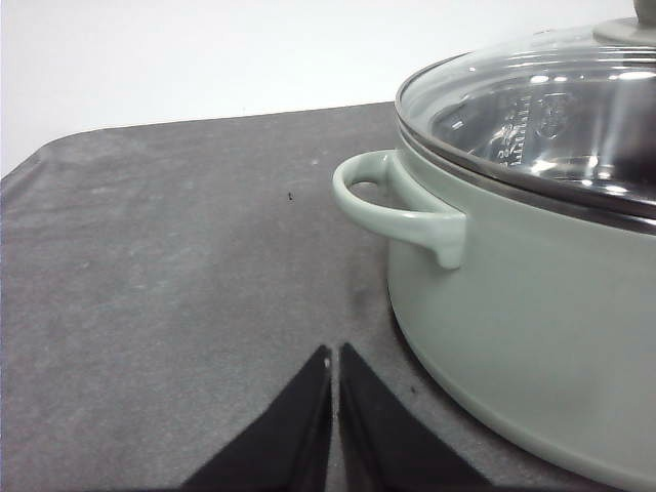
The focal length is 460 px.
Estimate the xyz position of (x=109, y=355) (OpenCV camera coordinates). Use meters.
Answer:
(-0.149, 0.070, 0.300)

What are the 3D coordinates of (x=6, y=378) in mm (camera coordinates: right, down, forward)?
(-207, 83, 288)

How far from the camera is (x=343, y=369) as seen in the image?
11.3 centimetres

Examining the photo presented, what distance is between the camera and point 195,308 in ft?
1.094

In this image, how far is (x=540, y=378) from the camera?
179 mm

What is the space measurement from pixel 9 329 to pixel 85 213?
6.62 inches

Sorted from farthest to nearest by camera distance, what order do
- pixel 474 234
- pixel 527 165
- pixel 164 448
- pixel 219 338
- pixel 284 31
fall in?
pixel 284 31, pixel 527 165, pixel 219 338, pixel 164 448, pixel 474 234

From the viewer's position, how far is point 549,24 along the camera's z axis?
2.220 feet

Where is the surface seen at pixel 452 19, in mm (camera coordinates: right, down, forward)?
(157, -318, 661)

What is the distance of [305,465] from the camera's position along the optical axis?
0.250 feet

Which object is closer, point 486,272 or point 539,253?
point 539,253

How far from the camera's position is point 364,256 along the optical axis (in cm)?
37.2

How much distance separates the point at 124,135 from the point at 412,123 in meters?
0.594

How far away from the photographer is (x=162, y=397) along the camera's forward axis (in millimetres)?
270

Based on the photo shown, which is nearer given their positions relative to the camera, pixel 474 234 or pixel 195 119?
pixel 474 234

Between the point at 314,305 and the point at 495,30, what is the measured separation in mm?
551

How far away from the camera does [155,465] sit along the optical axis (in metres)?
0.234

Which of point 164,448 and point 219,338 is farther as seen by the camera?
point 219,338

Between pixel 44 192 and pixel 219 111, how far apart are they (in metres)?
0.269

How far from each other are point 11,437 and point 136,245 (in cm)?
18.8

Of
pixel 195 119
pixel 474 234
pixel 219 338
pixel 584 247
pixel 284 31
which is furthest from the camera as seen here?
pixel 195 119

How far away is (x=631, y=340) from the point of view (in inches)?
5.85

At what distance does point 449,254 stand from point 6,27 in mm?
711
